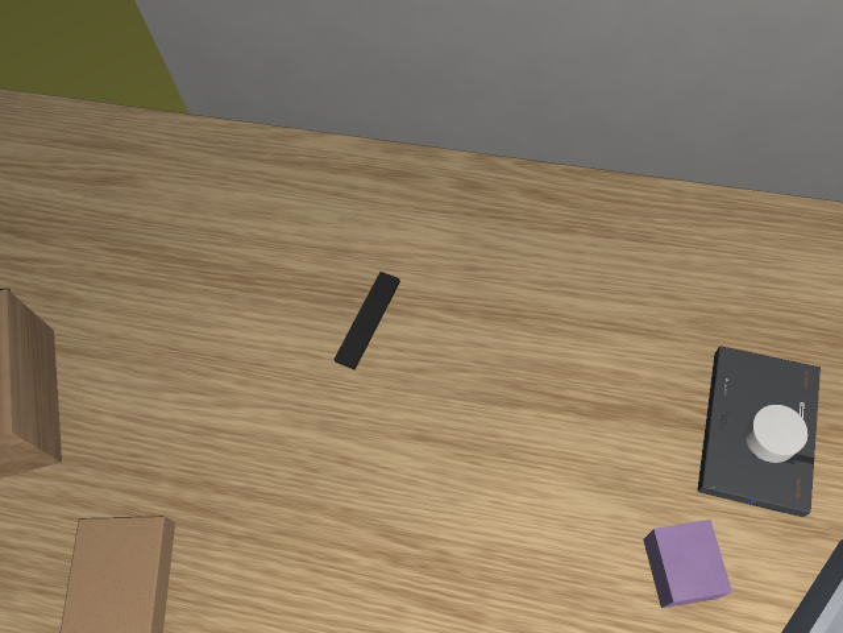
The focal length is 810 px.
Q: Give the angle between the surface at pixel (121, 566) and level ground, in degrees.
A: 0°
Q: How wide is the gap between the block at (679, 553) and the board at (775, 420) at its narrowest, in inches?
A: 0.8 inches
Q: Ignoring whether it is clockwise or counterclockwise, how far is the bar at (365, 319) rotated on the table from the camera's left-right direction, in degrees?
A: 66°
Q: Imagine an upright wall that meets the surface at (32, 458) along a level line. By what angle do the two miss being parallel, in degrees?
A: 0°
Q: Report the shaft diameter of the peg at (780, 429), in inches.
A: 1.1 inches
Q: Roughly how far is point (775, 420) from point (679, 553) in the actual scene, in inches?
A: 3.5 inches
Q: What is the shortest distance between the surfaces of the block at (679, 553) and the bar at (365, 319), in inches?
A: 7.2 inches
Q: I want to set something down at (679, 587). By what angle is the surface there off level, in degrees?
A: 1°
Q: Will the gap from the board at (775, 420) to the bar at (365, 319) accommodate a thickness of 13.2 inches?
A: no
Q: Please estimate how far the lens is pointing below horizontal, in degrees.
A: 64°
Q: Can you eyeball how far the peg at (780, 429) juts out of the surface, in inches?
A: 0.6 inches
